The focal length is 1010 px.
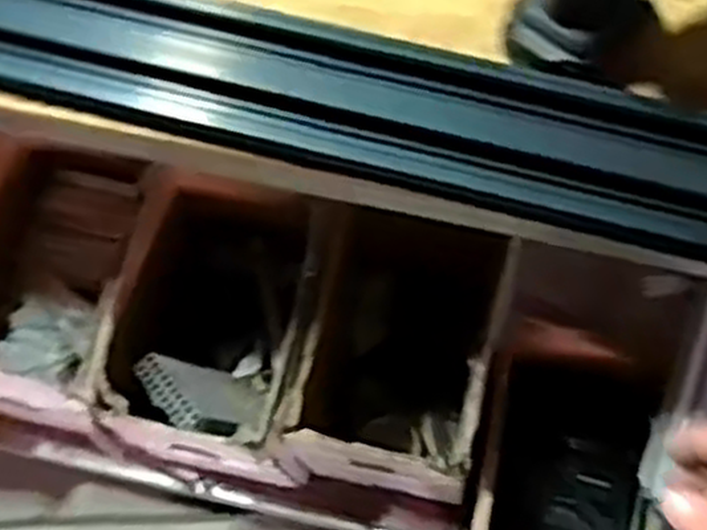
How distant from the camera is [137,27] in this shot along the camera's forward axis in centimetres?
71.7

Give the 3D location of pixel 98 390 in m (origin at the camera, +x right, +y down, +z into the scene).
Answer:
(-0.261, 0.131, 1.052)

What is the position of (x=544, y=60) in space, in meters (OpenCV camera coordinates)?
(0.126, -0.132, 0.659)

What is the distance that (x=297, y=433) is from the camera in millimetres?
1081

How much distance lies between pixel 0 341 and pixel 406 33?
0.753m

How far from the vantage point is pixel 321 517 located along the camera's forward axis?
1.360m

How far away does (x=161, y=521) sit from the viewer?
57.97 inches

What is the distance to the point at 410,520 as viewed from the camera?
50.96 inches

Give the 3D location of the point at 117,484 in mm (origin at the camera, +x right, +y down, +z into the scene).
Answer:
(-346, 327, 1492)

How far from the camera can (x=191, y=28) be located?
0.716 m

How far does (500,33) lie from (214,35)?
0.197 meters

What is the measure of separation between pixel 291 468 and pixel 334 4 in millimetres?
708

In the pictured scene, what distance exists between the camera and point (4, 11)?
73.3 centimetres

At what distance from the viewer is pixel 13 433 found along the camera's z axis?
1395 mm

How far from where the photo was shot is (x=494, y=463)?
1.118m
